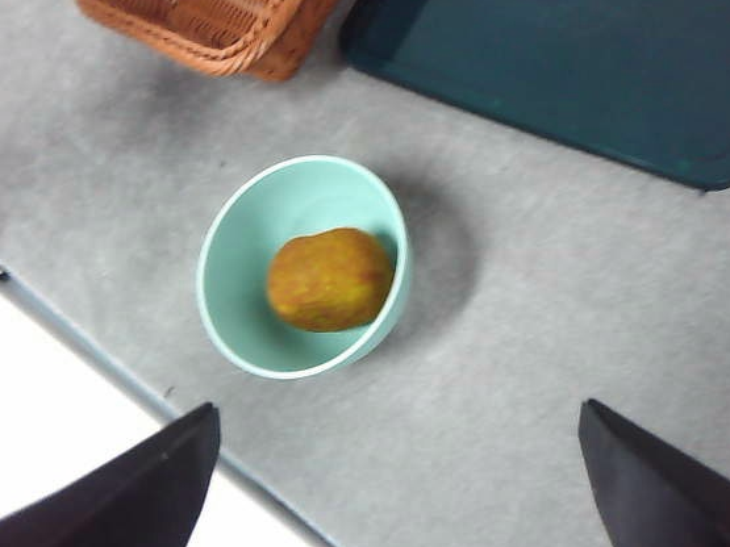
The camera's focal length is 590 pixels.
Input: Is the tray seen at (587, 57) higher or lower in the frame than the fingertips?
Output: higher
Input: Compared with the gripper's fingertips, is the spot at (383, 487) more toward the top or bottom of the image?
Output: bottom
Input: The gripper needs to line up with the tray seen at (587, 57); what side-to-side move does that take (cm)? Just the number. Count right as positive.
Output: 10.6
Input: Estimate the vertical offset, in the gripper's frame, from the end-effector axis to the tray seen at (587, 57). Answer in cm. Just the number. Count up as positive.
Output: 6.7
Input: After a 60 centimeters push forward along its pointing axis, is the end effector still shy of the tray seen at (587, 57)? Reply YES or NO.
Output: NO
